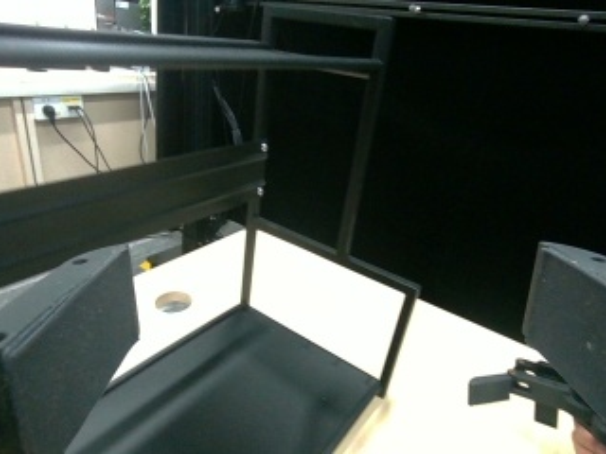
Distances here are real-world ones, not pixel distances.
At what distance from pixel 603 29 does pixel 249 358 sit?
94.6 cm

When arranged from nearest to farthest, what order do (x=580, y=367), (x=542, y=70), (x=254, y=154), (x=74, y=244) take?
(x=580, y=367) → (x=74, y=244) → (x=254, y=154) → (x=542, y=70)

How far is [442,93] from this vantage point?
1047mm

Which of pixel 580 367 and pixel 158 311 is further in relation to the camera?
pixel 158 311

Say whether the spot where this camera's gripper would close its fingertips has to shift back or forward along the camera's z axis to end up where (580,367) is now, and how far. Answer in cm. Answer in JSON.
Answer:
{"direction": "back", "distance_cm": 3.2}

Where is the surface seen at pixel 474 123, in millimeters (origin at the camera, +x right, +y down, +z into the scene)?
(421, -254, 1016)

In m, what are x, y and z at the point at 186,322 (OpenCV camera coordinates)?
(-0.143, 0.118, 0.503)

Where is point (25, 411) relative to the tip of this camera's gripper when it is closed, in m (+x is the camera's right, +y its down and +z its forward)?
(-0.046, 0.018, -0.058)

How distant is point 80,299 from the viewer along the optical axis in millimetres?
70

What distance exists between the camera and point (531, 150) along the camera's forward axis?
0.958 m

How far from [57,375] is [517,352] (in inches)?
22.09

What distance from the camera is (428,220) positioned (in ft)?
3.703

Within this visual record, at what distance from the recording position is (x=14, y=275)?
26.6 centimetres

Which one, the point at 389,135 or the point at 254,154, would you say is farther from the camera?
the point at 389,135

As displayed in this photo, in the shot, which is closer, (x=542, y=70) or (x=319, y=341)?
(x=319, y=341)

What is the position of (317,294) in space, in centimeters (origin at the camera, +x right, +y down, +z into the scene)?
(2.0, 9.5, 58.1)

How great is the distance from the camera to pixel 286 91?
4.124 feet

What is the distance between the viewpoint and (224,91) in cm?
142.7

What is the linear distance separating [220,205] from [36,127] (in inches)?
53.68

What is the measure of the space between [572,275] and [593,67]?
103.1 centimetres

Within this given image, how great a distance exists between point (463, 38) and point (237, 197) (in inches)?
33.74

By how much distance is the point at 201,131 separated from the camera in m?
1.409

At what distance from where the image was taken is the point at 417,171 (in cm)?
112.0

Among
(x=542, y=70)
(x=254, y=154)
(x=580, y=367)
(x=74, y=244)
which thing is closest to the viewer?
(x=580, y=367)

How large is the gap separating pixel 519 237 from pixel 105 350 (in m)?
1.089

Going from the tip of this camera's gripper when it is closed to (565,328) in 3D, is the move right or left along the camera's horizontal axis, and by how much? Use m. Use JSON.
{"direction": "right", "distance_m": 0.046}

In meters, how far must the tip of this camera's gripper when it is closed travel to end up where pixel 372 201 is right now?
1.124
